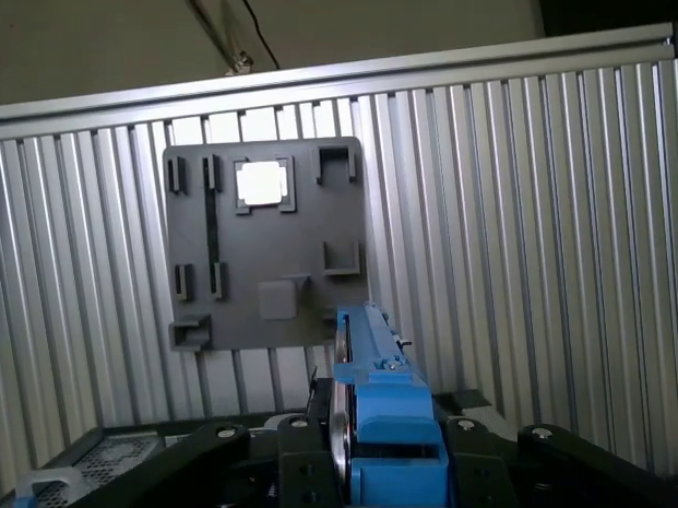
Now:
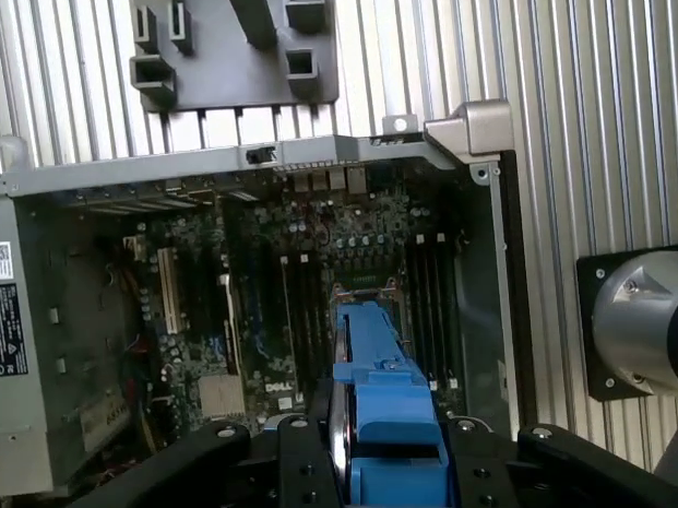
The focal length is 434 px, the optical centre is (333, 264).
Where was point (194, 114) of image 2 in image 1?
[229, 355]
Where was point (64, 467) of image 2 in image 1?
out of view
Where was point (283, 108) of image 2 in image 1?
[316, 351]
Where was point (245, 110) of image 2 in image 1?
[278, 352]
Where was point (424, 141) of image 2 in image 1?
hidden
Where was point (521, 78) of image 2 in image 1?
[548, 322]
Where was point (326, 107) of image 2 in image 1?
hidden
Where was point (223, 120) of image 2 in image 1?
[257, 362]
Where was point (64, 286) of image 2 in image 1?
out of view
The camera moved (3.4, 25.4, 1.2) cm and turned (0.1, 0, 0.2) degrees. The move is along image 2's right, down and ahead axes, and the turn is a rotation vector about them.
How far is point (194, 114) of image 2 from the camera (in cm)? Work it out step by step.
In image 1: (229, 355)
Lens distortion: small
Corrected for the turn = (229, 355) rotated by (-0.1, 0, -0.2) degrees = (229, 356)
Parallax in y = 356 - 114 = 242 px
Pixels from centre = 356 - 264 = 92 px
Depth = (focal length * move down - pixels from centre * move ahead) / parallax = (434 * 25.4 - 92 * 1.2) / 242 = (11023.6 - 110.4) / 242 = 10913.2 / 242 = 45.1 cm
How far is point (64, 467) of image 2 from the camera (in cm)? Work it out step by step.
In image 1: out of view, so can't triangulate
Depth by eye: about 32.0 cm
